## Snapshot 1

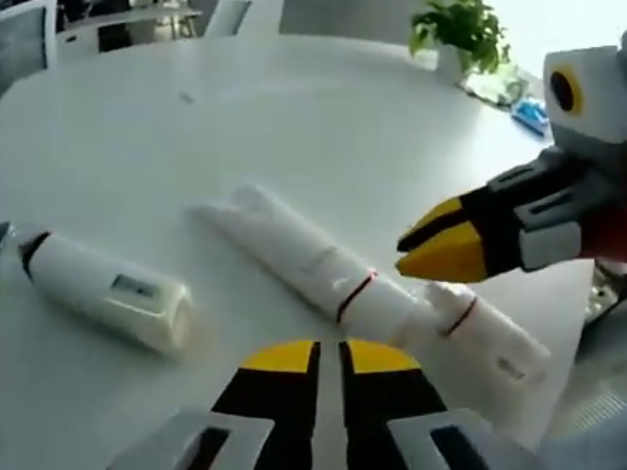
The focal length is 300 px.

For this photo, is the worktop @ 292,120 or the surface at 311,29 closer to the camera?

The worktop @ 292,120

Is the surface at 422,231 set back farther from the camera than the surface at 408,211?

No

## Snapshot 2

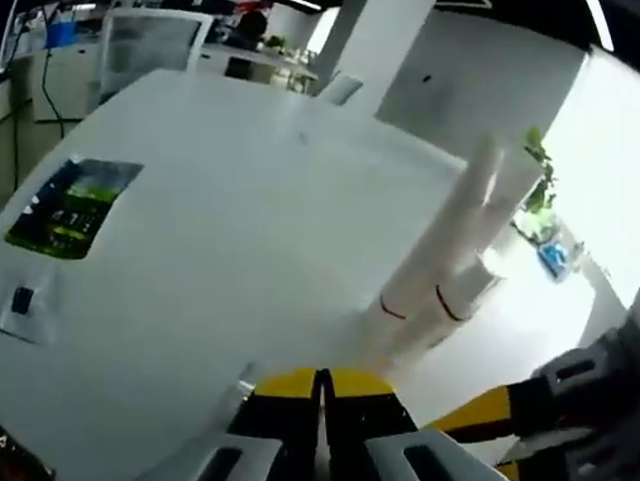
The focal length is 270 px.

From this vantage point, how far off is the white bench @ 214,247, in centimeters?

22.6cm

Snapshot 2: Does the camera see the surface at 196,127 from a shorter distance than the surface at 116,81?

Yes

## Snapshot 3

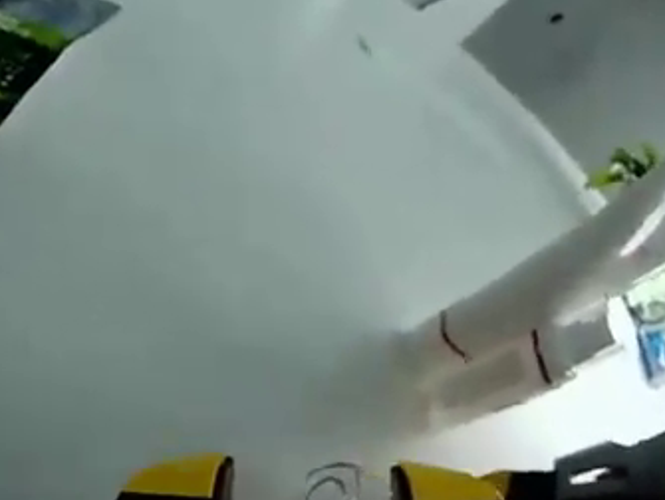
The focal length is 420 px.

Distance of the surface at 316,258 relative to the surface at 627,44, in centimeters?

337.8cm

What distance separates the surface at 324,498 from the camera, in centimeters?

15.9cm

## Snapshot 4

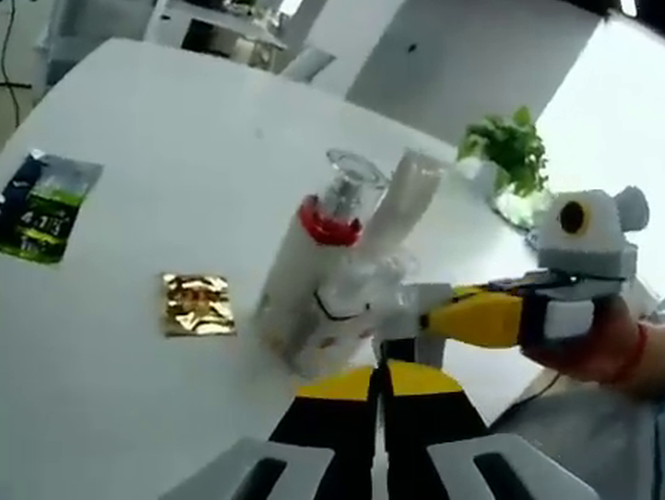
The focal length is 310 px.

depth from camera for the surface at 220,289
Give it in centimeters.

27.7cm

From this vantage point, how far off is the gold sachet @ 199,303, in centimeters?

25.4cm

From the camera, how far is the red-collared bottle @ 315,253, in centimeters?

20.1cm

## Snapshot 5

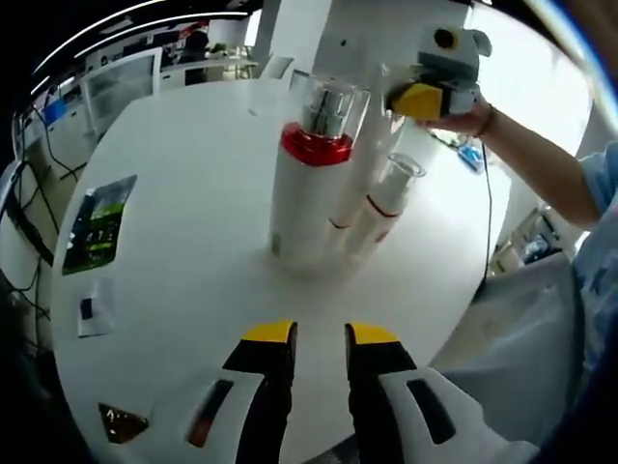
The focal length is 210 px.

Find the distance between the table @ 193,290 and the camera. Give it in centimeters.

15.8cm

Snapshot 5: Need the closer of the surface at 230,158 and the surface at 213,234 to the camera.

The surface at 213,234

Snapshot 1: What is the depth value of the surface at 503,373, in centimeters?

17.2cm

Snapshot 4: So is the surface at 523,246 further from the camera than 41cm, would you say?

Yes

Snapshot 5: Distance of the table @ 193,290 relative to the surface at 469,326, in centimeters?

32.0cm

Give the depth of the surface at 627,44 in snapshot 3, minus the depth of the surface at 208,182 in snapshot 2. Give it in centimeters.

197.7cm

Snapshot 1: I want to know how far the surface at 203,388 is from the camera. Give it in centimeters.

14.9cm

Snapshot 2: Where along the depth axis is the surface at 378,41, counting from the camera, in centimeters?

225.7cm

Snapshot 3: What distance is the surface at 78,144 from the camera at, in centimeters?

17.2cm

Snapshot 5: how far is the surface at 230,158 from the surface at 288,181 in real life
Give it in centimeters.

21.9cm

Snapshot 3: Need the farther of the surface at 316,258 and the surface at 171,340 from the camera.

The surface at 316,258

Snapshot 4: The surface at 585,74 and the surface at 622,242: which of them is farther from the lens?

The surface at 585,74

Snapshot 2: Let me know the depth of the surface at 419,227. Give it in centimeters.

42.4cm

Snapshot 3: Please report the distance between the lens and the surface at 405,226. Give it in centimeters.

31.3cm

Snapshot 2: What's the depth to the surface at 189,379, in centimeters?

13.7cm

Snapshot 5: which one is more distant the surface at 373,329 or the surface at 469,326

The surface at 469,326

